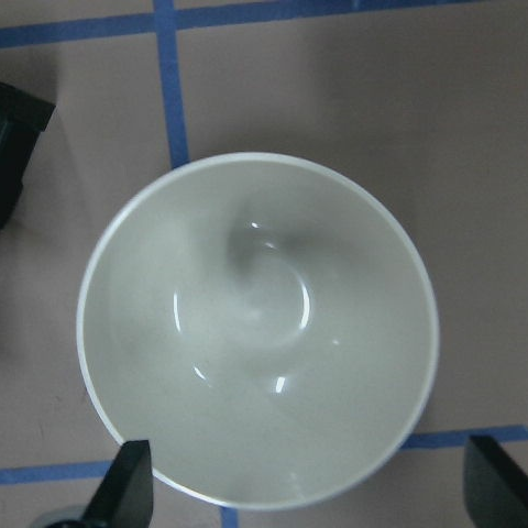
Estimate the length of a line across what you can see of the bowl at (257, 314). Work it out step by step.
Actual size ≈ 15.2 cm
Edges: (77, 331), (438, 331)
Size in pixels = 438 - 77 = 361 px
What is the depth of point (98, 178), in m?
0.27
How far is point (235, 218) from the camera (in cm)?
26.3
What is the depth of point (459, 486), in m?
0.30
